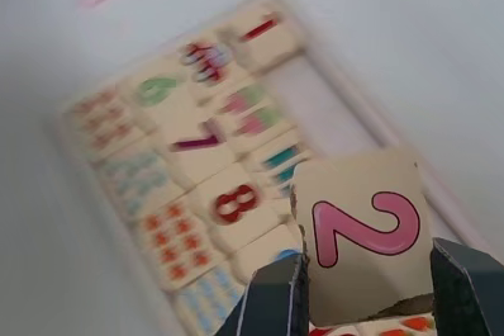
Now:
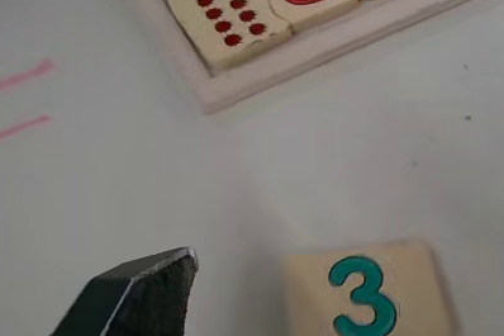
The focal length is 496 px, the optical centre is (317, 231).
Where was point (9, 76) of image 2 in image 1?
out of view
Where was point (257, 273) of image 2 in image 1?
out of view
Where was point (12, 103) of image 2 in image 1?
out of view
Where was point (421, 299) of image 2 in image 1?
out of view
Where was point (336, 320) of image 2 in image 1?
out of view
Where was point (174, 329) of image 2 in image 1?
on the gripper
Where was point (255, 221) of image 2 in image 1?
out of view
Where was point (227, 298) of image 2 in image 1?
out of view
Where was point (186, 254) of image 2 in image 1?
out of view
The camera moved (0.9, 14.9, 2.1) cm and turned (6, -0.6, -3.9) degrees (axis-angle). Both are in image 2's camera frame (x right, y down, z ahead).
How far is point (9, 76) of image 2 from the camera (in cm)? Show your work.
Same point in image 1: out of view, so can't triangulate
Depth ~ 15.4 cm
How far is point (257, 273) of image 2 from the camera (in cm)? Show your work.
Same point in image 1: out of view, so can't triangulate
Depth ~ 12.2 cm
